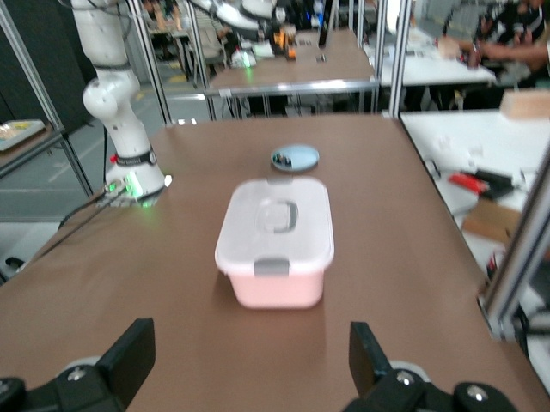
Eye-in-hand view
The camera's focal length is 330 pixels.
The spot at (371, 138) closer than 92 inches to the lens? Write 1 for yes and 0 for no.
1
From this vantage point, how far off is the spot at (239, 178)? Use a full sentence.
The spot at (239, 178) is at a depth of 1223 millimetres.
